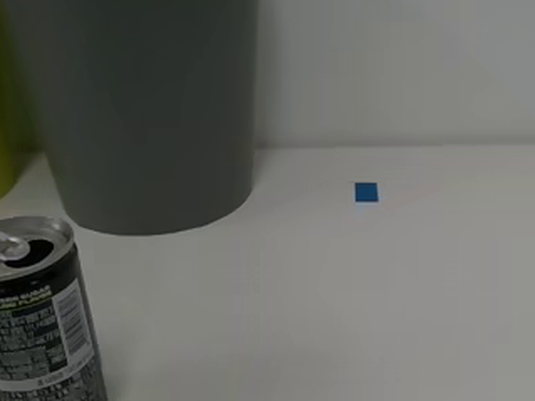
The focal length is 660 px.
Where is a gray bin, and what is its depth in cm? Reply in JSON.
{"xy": [136, 56], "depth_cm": 42.1}
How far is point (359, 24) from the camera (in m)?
0.59
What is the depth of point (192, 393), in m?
0.34
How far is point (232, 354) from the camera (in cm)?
37.1
